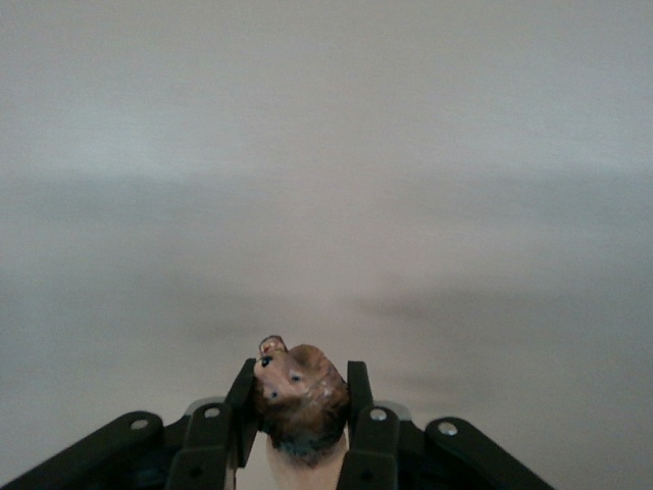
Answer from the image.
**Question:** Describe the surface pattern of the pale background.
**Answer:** Blurry, soft grey bands

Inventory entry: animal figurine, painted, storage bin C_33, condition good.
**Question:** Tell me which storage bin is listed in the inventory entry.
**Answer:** The listed storage bin is C_33.

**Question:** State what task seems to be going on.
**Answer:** A gripper is holding a small animal figurine between its two jaws.

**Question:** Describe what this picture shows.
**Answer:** Two black gripper fingers hold a small brown animal figurine with a dark nose in front of a plain, pale grey background.

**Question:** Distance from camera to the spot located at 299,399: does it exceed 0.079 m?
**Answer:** Yep.

